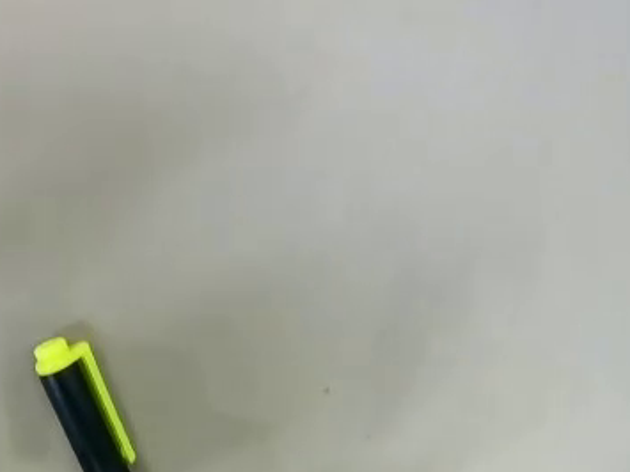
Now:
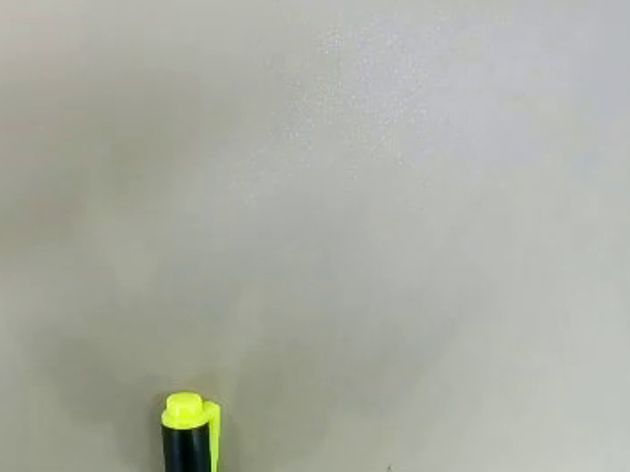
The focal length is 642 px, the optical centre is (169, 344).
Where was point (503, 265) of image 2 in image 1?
[422, 184]
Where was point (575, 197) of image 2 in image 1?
[492, 114]
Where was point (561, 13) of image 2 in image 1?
out of view
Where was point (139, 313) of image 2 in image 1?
[70, 252]
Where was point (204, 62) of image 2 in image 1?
[113, 16]
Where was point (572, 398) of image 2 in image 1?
[512, 316]
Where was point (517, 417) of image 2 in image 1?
[456, 337]
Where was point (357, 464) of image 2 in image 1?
[296, 389]
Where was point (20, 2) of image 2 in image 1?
out of view
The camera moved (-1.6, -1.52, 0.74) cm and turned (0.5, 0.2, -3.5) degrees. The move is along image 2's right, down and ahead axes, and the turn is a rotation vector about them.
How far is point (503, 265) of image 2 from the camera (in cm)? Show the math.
Match in image 1: (422, 184)
Lens distortion: too large to triangulate
Estimated depth ≈ 13.8 cm
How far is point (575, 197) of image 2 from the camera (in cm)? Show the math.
Match in image 1: (492, 114)
Lens distortion: too large to triangulate
Estimated depth ≈ 13.2 cm
